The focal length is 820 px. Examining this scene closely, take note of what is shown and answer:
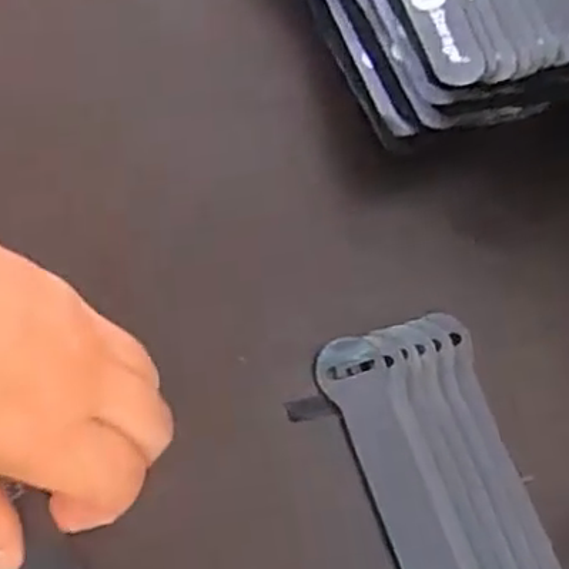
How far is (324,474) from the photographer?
0.336 meters

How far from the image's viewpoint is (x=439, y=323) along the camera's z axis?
36.2cm

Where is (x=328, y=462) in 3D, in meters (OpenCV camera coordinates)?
(0.016, 0.072, 0.337)

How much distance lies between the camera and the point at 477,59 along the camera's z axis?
351mm

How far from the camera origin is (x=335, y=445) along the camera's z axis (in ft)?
1.112

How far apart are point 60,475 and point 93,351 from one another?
0.138 ft

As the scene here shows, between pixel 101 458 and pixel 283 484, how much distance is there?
100mm

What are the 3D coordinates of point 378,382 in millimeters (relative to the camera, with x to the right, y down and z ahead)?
(36, 41, 347)

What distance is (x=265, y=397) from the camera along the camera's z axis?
1.120ft

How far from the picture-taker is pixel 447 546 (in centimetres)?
33.0

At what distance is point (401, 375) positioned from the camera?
349 millimetres

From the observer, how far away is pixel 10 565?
0.908 ft

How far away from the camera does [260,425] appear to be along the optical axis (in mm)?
338

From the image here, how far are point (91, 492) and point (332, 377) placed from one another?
0.120 meters

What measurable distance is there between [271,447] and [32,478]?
118mm

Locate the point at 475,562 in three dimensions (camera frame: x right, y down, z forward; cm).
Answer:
(7.1, 10.7, 33.2)

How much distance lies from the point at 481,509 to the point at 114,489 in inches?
6.05
